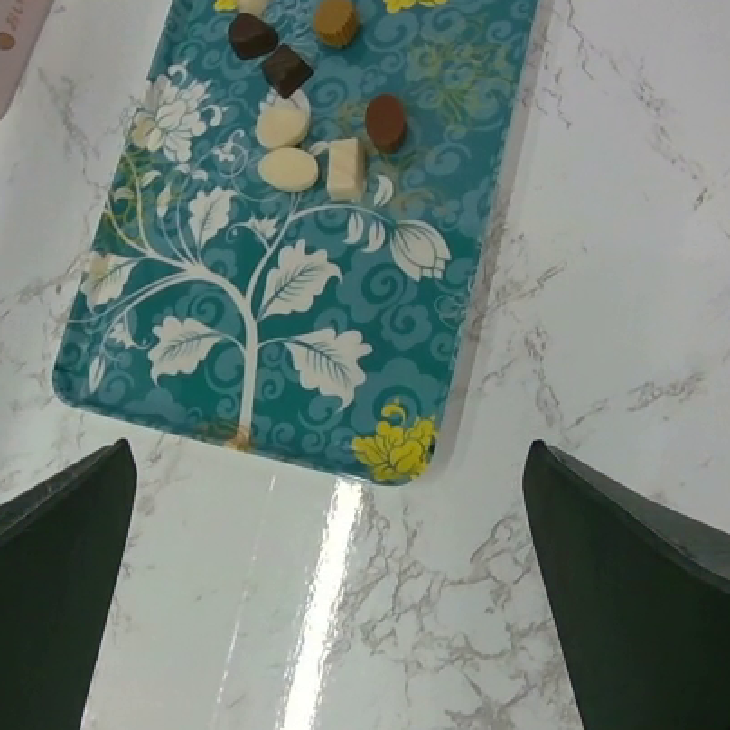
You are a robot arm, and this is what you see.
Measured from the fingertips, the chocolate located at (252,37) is 16 in away.
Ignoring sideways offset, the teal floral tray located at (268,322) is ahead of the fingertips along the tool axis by 9 in.
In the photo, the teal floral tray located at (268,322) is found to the left of the gripper.
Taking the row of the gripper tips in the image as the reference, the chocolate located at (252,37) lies above it.
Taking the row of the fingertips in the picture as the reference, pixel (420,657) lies below it.
